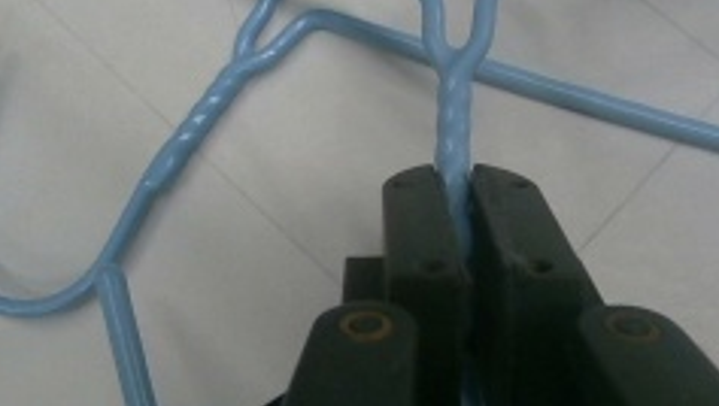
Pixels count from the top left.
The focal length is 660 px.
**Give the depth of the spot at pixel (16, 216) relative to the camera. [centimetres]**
16.2 centimetres or so.

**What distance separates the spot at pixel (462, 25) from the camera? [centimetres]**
I'd estimate 14.8 centimetres.

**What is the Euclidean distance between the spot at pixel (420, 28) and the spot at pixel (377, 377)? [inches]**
Around 4.1 inches, point to point.

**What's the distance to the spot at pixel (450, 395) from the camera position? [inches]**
About 3.0 inches.

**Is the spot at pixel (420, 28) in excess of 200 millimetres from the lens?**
no

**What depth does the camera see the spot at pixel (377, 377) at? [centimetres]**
It's about 6.3 centimetres away.

